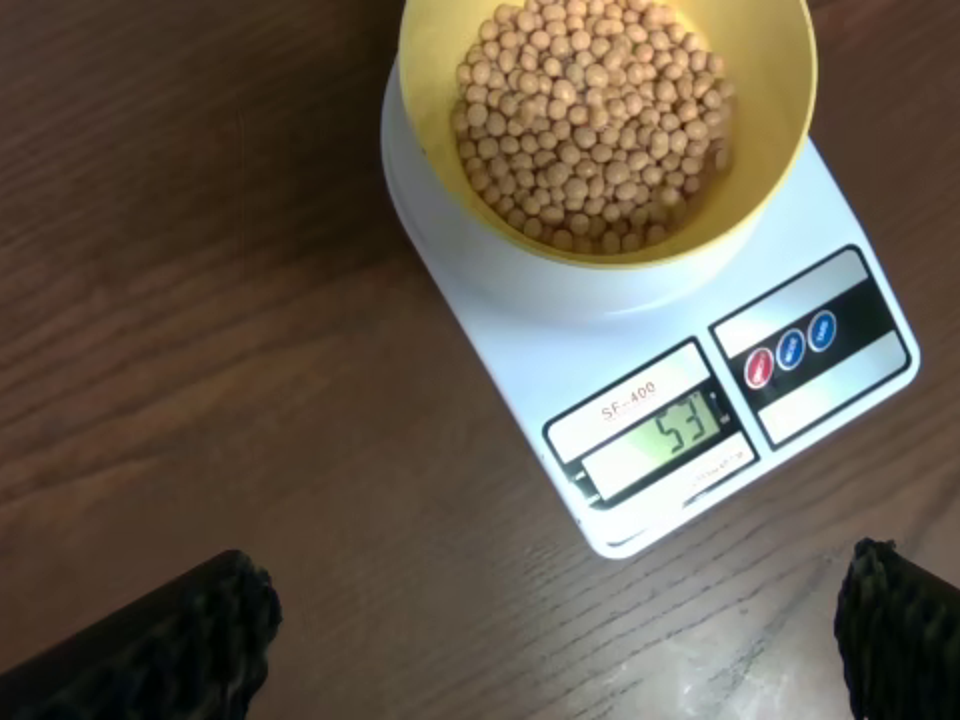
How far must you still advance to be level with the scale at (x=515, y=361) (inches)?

5.6 in

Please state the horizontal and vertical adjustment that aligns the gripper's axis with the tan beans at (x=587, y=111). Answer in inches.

0.3 in to the right; 2.1 in up

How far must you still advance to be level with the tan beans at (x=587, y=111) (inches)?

6.3 in

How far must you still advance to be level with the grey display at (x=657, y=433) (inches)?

5.4 in

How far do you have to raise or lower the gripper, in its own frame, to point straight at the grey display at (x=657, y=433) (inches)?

2.3 in down

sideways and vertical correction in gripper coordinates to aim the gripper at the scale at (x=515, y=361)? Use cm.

1.7 cm to the left; 3.2 cm down

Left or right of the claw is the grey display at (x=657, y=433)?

right

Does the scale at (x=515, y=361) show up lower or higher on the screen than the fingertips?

higher

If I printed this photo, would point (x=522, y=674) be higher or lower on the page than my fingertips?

lower

